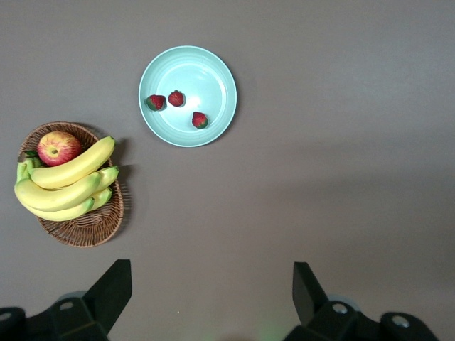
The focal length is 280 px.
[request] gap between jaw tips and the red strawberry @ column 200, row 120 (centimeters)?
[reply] approximately 42 centimeters
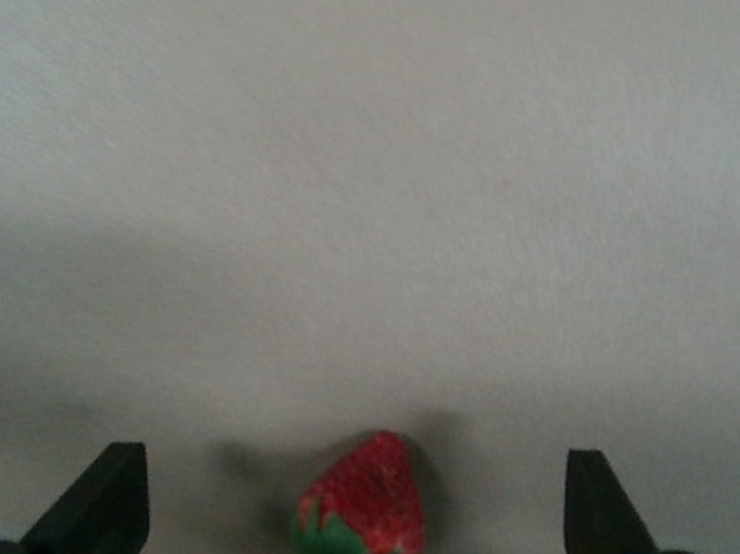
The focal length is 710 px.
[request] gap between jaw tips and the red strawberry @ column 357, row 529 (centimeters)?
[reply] approximately 1 centimeter
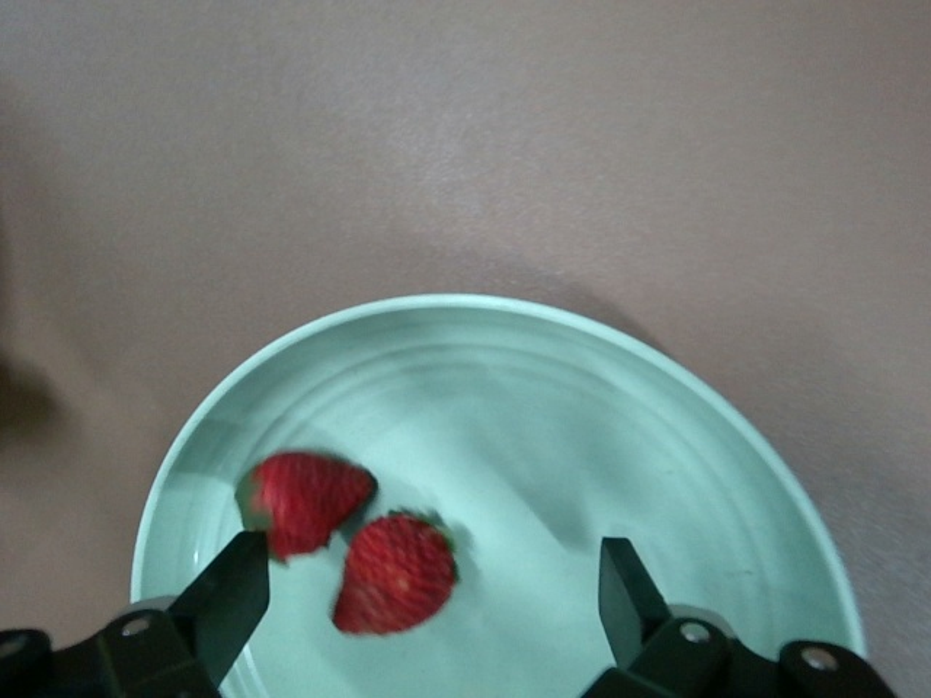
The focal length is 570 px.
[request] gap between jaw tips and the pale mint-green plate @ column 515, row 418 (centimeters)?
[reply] approximately 5 centimeters
